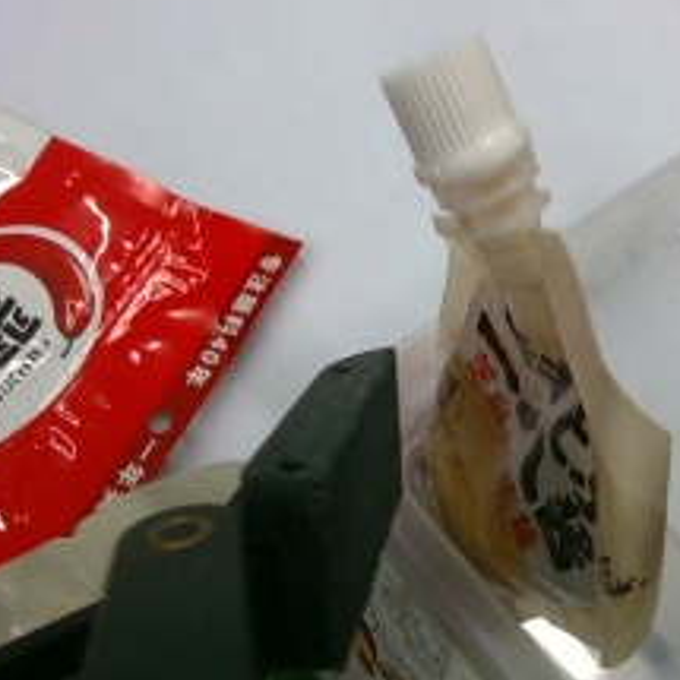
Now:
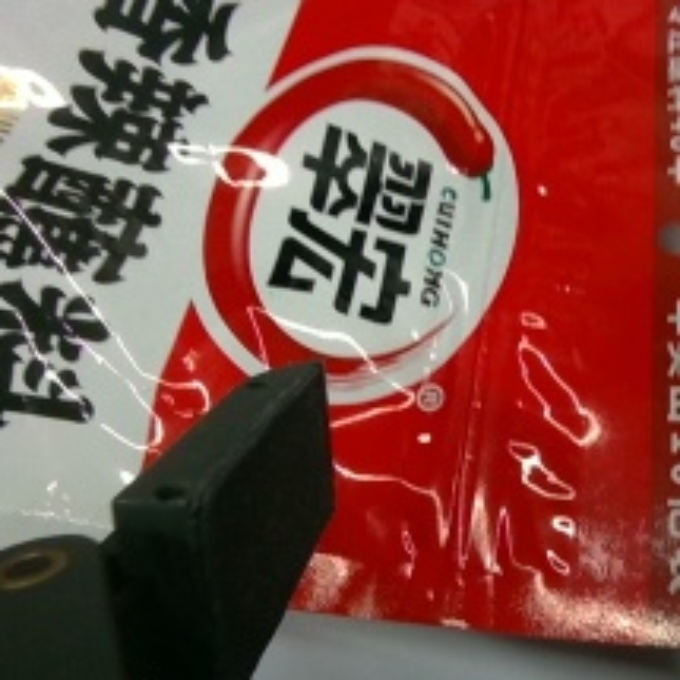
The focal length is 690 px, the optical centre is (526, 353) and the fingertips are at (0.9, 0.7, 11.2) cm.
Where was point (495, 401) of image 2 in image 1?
out of view
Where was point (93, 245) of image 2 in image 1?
out of view
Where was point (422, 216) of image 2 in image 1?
[14, 356]
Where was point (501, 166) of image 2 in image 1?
[87, 335]
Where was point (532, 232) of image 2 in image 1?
[78, 388]
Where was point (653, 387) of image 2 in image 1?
[77, 513]
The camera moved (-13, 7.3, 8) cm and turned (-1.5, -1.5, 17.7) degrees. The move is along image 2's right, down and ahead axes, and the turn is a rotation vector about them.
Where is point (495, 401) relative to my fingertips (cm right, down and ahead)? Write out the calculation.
Same point in image 1: out of view, so can't triangulate
Depth by eye ~ 12.7 cm
Right of the camera = (x - centre x) * depth / focal length = (495 - 526) * 12.7 / 690 = -0.6 cm
Down from the camera = (y - centre y) * depth / focal length = (401 - 353) * 12.7 / 690 = 0.9 cm
From the fingertips = (right, down, depth) - fingertips = (-0.6, 0.9, 12.7) - (0.9, 0.7, 11.2) = (-1.5, 0.2, 1.5) cm
Between the fingers? maybe
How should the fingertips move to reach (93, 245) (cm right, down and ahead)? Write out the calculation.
Same point in image 1: out of view, so can't triangulate
Depth by eye ~ 13.0 cm
Right of the camera ~ -8.3 cm
Down from the camera ~ -2.1 cm
From the fingertips = (right, down, depth) - fingertips = (-8.3, -2.1, 13.0) - (0.9, 0.7, 11.2) = (-9.2, -2.8, 1.8) cm
Between the fingers? no
